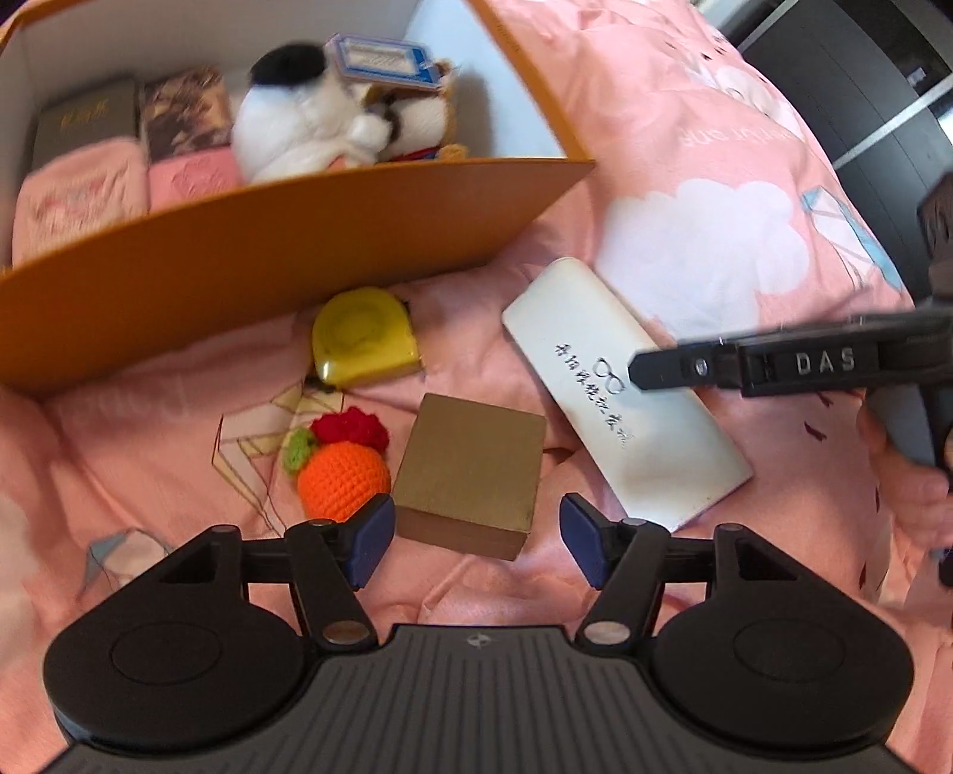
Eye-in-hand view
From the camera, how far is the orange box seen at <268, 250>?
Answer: 14.6 cm, roughly.
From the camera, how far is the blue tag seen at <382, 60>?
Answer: 17.3 cm, roughly.
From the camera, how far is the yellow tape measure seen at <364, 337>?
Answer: 21.3 cm, roughly.
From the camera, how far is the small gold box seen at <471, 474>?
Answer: 18.0 cm, roughly.
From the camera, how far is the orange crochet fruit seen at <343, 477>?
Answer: 16.8 cm, roughly.
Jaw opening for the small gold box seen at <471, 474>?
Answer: Maybe 5.7 cm.
